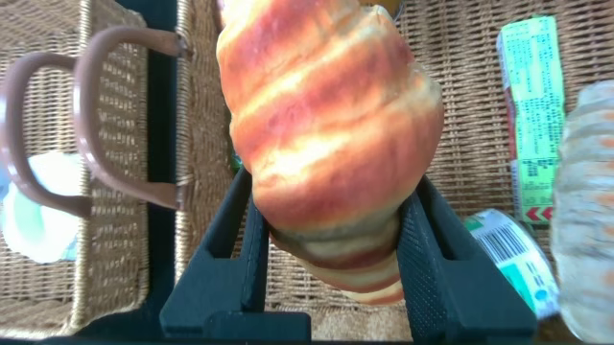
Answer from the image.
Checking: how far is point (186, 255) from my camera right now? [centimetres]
Approx. 20.9 cm.
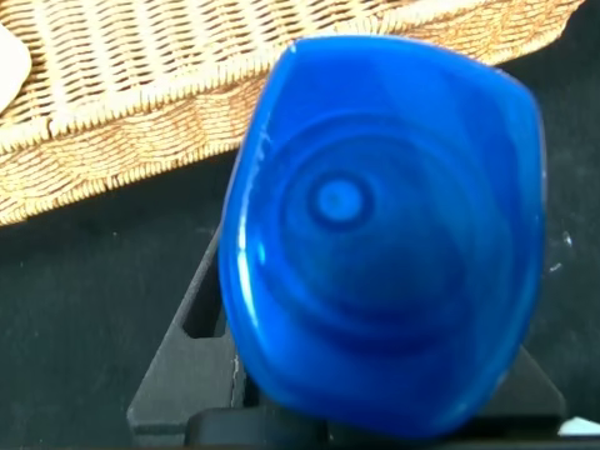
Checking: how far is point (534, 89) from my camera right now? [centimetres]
Approx. 22.6 cm.
